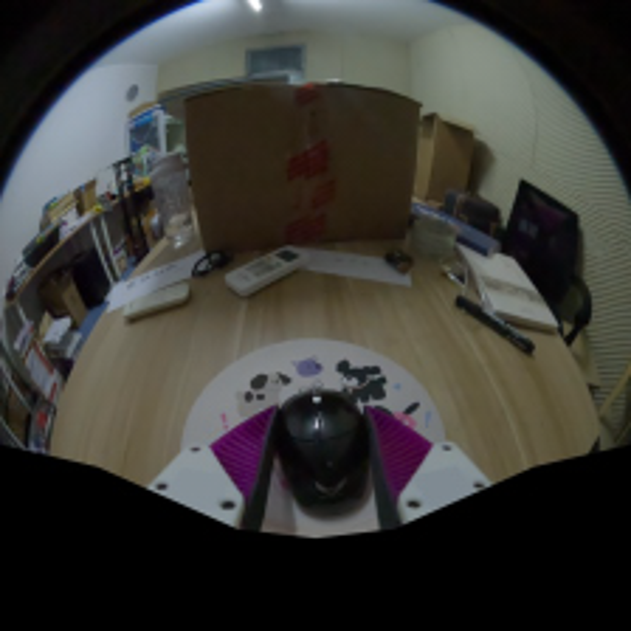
Measured from the camera, the farther of the surface at (418, 415) and the surface at (178, 173) is the surface at (178, 173).
Of the surface at (221, 387) and the surface at (480, 342), the one in front from the camera's view is the surface at (221, 387).
Looking through the camera, the surface at (150, 443) is about 6.6 in away.
The surface at (229, 443) sits 4.0 in from the camera.
The estimated depth of the surface at (122, 271) from the camera is 75.1 in.
